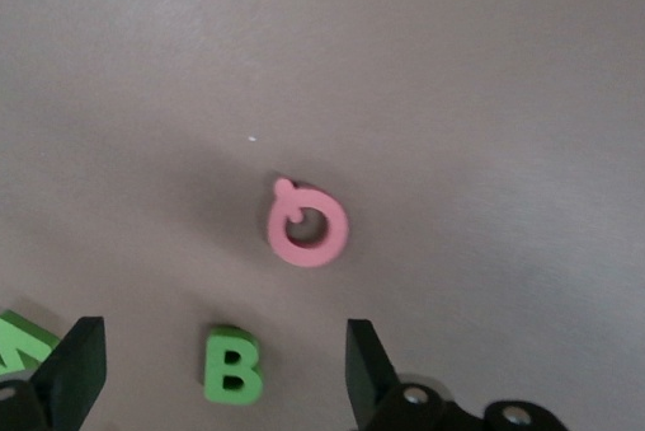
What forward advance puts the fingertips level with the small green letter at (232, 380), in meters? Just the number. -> 0.052
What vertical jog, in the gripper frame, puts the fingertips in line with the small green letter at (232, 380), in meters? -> 0.038 down
